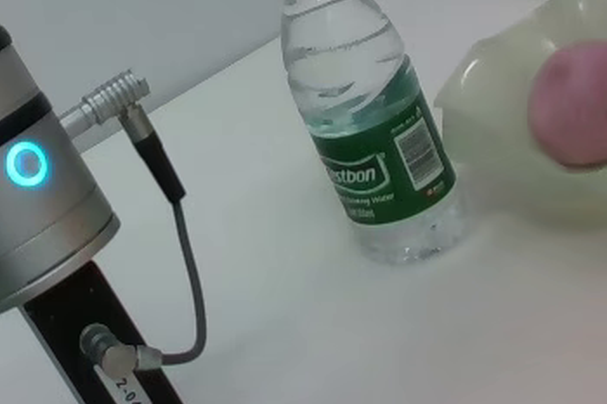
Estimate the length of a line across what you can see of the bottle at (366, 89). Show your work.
Physical size ~ 5.7 cm
Endpoints: (304, 117), (413, 69)
Size in the image = sqrt((413 - 304)**2 + (117 - 69)**2) = 119 px
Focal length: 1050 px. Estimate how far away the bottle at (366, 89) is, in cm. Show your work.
Distance = focal length * physical size / size in the image = 1050 * 5.7 / 119 = 50.3 cm
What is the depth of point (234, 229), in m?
0.671
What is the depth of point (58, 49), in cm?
92.1
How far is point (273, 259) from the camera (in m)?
0.617
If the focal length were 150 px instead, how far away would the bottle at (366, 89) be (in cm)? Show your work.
Distance = focal length * physical size / size in the image = 150 * 5.7 / 119 = 7.2 cm
